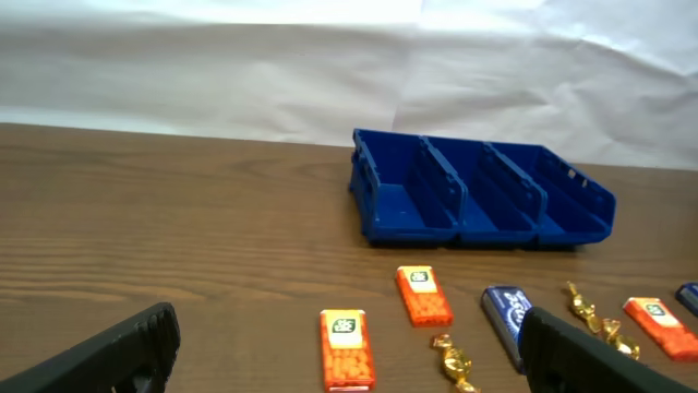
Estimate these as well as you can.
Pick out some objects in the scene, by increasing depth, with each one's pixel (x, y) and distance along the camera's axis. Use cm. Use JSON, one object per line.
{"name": "orange candy box", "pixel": [347, 354], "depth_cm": 26.6}
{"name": "gold wrapped candy", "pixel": [455, 362], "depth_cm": 27.7}
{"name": "dark blue candy box", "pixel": [505, 307], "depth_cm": 31.8}
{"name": "orange candy box", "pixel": [426, 305], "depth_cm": 32.4}
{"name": "gold wrapped candy", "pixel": [608, 329], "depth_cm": 32.9}
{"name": "orange candy box", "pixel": [660, 323], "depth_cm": 33.7}
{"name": "blue plastic bin", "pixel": [579, 210], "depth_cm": 45.3}
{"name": "blue plastic bin", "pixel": [503, 205], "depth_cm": 45.8}
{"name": "blue plastic bin", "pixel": [404, 190], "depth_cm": 51.8}

